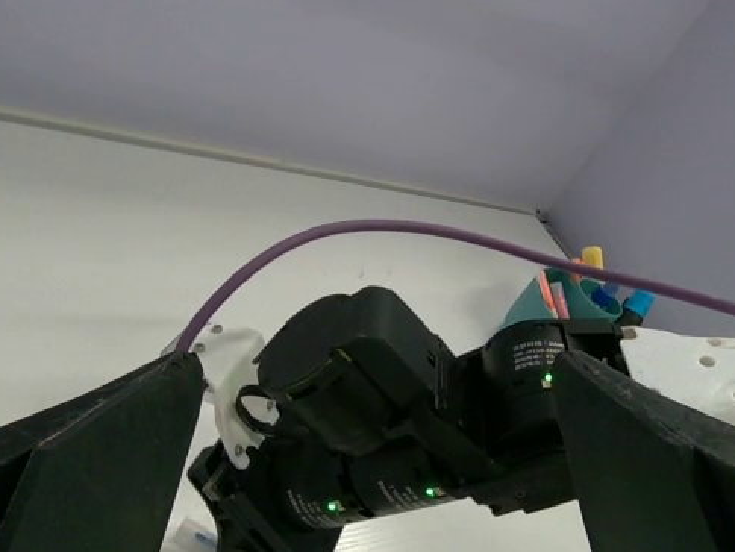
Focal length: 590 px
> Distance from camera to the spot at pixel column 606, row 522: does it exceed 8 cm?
yes
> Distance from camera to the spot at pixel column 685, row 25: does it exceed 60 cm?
yes
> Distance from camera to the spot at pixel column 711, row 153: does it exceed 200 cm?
no
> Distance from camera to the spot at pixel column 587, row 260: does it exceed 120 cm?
no
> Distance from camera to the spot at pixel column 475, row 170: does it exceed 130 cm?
no
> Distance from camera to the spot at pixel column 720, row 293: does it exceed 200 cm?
no
